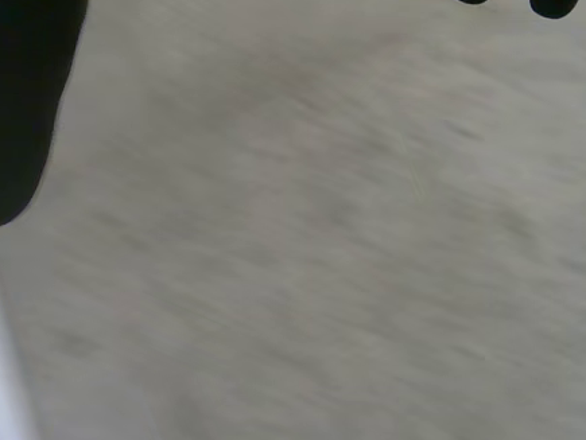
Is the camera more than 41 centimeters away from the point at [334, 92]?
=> yes
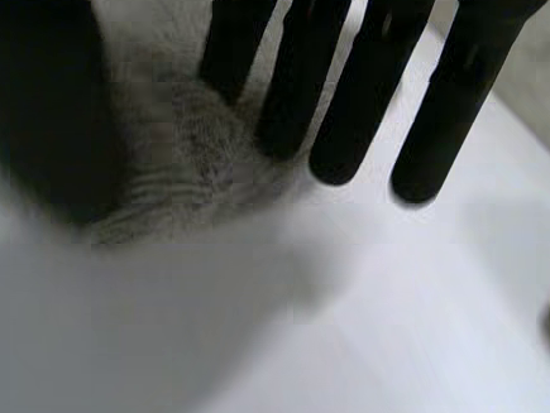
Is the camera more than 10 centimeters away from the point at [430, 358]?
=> yes
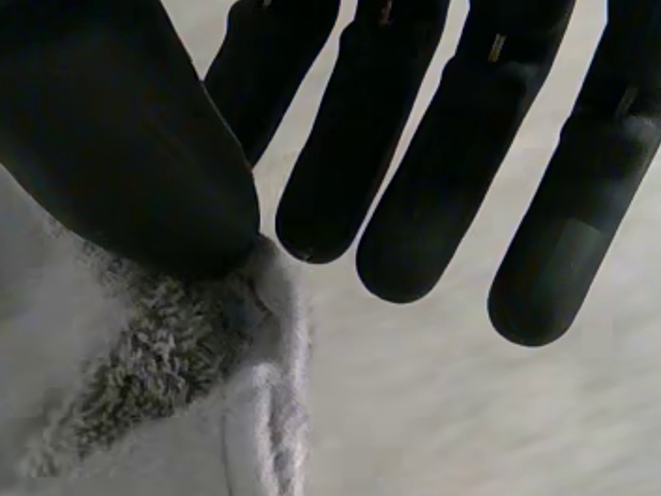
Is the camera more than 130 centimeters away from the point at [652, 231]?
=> no
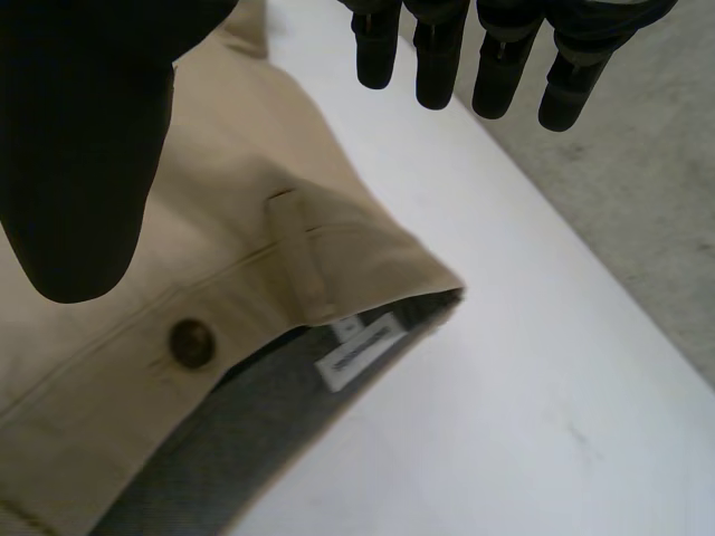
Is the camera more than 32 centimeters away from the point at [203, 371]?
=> no
